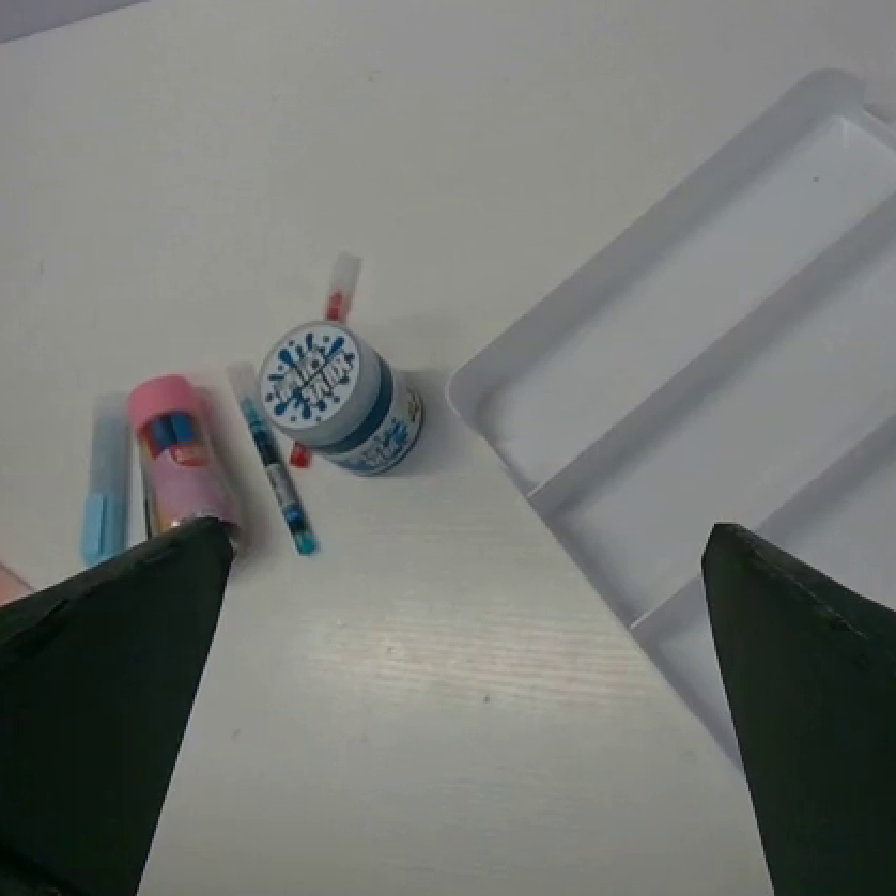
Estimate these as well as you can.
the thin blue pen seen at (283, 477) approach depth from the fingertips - 8.5 inches.
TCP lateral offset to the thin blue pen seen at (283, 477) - Left 4.7 inches.
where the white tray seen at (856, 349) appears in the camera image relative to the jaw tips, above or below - Above.
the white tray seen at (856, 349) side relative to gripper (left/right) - Right.
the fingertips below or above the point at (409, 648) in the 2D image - Above.
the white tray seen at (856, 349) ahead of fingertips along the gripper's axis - 8.2 inches.
